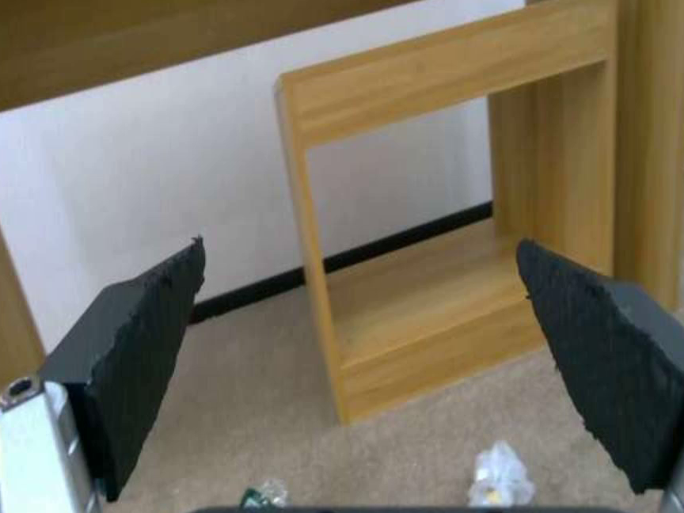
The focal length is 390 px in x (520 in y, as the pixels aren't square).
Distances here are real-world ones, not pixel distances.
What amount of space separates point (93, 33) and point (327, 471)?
2.562 ft

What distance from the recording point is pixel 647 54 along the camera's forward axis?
2.264 feet

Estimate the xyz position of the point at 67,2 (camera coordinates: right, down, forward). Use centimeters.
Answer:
(-53.6, -37.2, 73.6)

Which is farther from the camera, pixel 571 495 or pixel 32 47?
pixel 32 47

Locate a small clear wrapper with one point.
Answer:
(499, 475)

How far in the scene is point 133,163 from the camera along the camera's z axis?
3.645 feet

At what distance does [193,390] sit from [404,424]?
53.4 cm

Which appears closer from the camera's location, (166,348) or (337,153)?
(166,348)

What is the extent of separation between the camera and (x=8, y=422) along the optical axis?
0.065 metres

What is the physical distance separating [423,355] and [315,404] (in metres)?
0.233

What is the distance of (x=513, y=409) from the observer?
650mm

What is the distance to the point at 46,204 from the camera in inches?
42.58

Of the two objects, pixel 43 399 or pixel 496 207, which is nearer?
pixel 43 399

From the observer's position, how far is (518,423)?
0.627 m

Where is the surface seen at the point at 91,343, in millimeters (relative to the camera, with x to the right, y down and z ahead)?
(-53, 14, 79)

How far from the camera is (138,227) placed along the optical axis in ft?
3.767

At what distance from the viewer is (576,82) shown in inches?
28.41

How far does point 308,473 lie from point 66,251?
93.9cm
